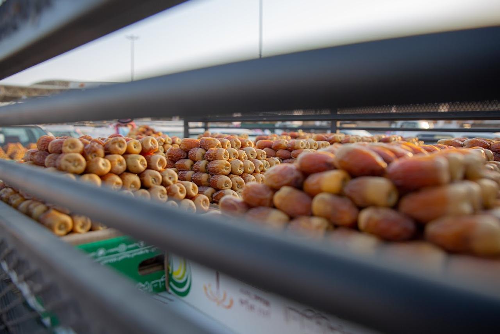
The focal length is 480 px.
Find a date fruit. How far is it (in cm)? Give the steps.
Pixel: (436, 202)
Edges: (399, 207), (469, 198)
Size in pixels = sqrt((469 - 399)^2 + (207 - 198)^2) = 71 px
True size ≈ 3.7 cm
Depth = focal length * true size / size in pixels = 480 * 3.7 / 71 = 25.0 cm
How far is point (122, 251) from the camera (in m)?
0.358
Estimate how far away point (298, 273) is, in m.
0.173
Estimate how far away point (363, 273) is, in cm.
16.9
